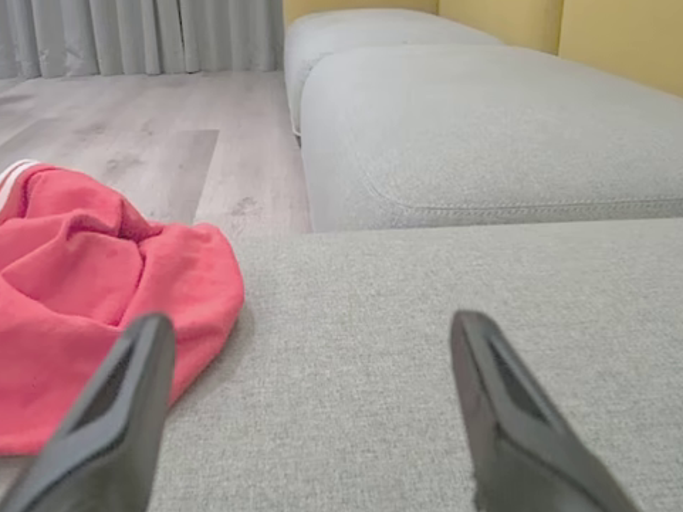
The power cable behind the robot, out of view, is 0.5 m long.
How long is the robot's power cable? 0.5 m
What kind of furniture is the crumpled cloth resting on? A grey upholstered sofa
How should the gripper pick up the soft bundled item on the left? Pinch a raised fold and lift gently
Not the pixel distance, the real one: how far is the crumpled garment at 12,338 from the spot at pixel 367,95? 0.89 m
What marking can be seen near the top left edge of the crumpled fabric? White stripes
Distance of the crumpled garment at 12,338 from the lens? 0.27 m
